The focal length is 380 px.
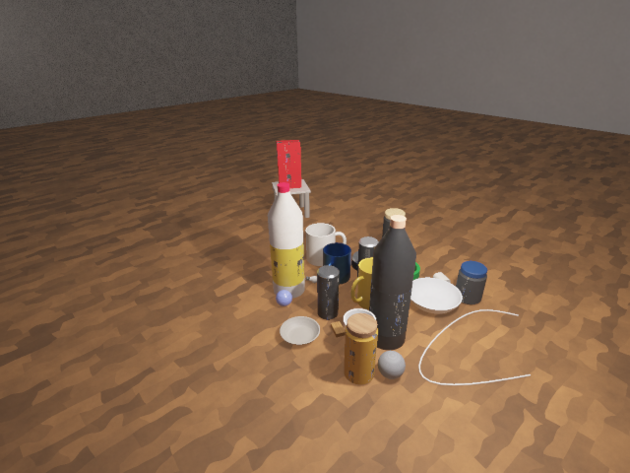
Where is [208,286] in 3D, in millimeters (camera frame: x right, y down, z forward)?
(-305, 142, 1086)

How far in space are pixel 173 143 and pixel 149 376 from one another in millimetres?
1972

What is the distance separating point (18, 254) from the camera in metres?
1.255

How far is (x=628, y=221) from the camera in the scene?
140.9cm

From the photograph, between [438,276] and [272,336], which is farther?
[438,276]

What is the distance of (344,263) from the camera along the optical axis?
3.462ft

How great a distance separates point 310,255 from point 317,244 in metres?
0.051

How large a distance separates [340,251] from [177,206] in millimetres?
811

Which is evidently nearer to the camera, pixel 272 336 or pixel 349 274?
pixel 272 336

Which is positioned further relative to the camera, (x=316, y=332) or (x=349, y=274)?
(x=349, y=274)

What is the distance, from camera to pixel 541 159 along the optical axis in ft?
6.805

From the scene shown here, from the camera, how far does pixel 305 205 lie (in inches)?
56.99

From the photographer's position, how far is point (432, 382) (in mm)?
781

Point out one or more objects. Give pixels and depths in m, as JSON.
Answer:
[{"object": "mug", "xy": [319, 241], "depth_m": 1.129}, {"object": "bowl", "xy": [435, 295], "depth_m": 1.029}, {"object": "jar", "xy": [360, 348], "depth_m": 0.725}]

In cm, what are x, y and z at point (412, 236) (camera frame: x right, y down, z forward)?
(34.3, -0.2, 133.1)

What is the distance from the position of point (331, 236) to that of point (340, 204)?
465mm

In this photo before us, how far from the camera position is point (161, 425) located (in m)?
0.706

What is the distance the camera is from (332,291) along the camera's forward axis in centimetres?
90.8
